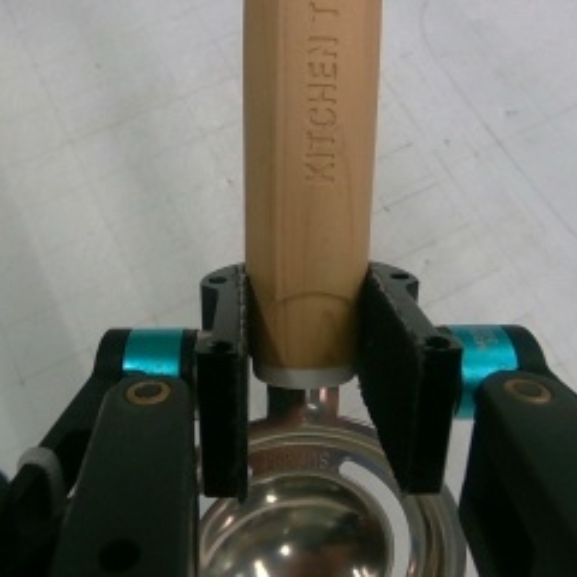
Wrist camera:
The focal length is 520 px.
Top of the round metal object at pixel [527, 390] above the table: 106 millimeters.
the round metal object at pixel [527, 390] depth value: 71 millimeters.
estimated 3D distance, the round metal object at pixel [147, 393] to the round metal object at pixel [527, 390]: 51 millimeters.
